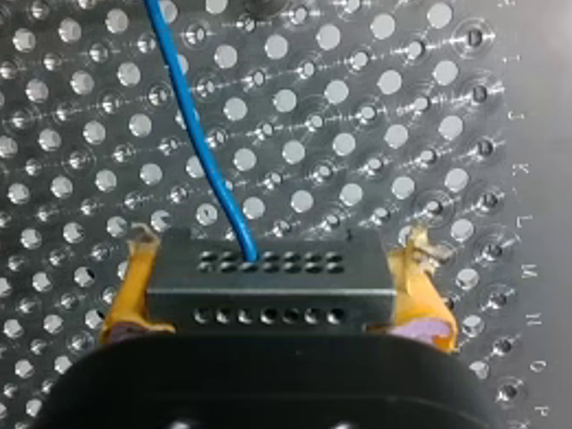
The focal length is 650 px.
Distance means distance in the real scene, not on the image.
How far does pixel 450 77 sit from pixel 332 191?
2.43 inches

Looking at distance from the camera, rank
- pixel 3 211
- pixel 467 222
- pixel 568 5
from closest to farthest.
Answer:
1. pixel 568 5
2. pixel 467 222
3. pixel 3 211

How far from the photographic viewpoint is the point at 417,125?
253mm

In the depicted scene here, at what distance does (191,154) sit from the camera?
26.8 centimetres

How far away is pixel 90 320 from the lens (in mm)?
291

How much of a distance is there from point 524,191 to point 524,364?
0.072m

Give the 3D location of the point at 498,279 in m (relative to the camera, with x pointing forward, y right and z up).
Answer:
(0.263, 0.084, -0.026)

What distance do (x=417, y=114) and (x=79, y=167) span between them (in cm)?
14.0

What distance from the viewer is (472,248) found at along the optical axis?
26.1cm

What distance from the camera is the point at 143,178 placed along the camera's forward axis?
27.2cm

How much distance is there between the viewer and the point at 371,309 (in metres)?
0.116

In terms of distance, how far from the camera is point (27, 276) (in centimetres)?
29.0

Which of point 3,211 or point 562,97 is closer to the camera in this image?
point 562,97

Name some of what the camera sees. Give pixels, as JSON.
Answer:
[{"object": "grey connector", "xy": [266, 287]}]

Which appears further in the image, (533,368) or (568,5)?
(533,368)

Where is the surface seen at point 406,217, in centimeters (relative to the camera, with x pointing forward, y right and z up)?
(26.2, 4.8, -0.1)

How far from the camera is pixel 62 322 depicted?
11.55 inches

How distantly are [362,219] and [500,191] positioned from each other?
0.176 feet
